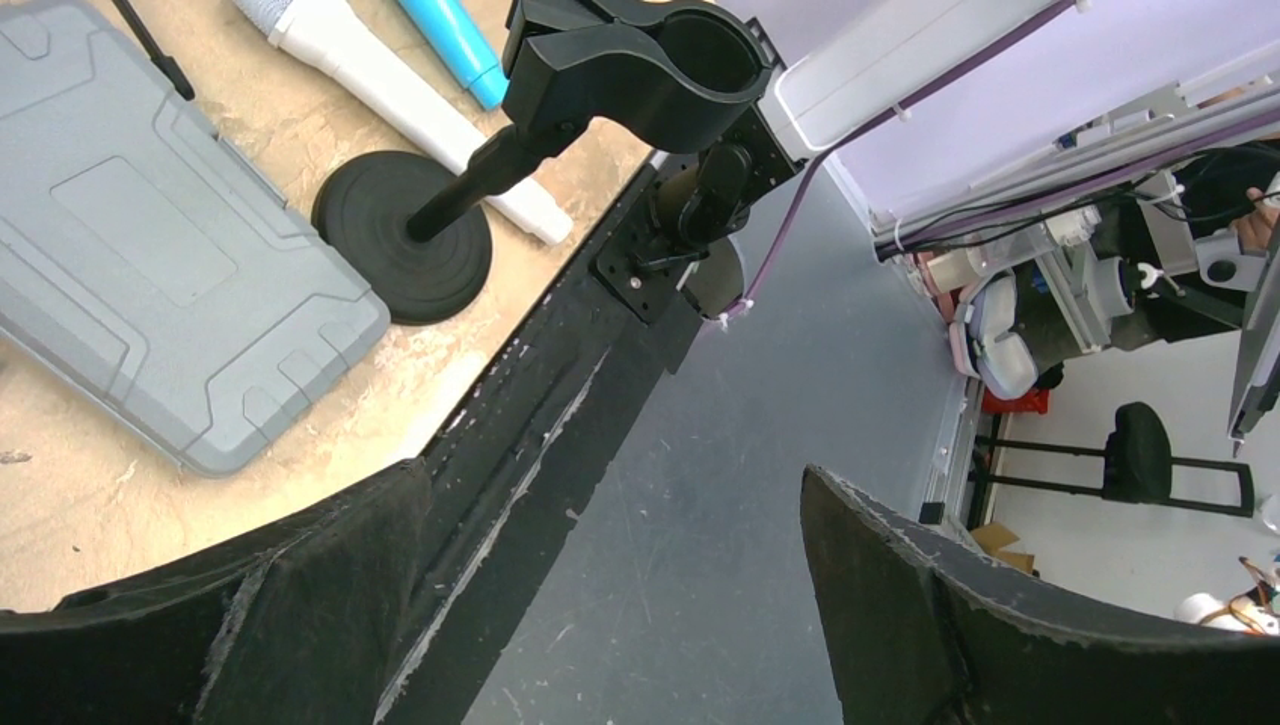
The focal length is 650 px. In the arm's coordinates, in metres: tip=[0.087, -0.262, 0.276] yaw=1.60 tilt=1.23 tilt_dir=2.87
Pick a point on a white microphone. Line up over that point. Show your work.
White microphone: at (411, 109)
Where the gripper would land: (318, 518)
Gap right in the image: about 0.012 m
Gap up in the image: about 0.242 m
Image right, in the arm's axes = (cos(yaw), sin(yaw)) = (cos(1.60), sin(1.60)) = (-0.029, 1.000)
Image up, in the arm's axes = (-sin(yaw), cos(yaw)) = (-1.000, -0.029)
Move = gap right * image right + gap up * image up = 0.012 * (-0.029, 1.000) + 0.242 * (-1.000, -0.029) = (-0.242, 0.005) m
Target = tip + move = (0.087, -0.262) + (-0.242, 0.005) = (-0.155, -0.257) m
Length of the move = sqrt((-0.242)^2 + 0.005^2) = 0.242 m
Already lined up (within 0.02 m)? 0.242 >= 0.02, so no
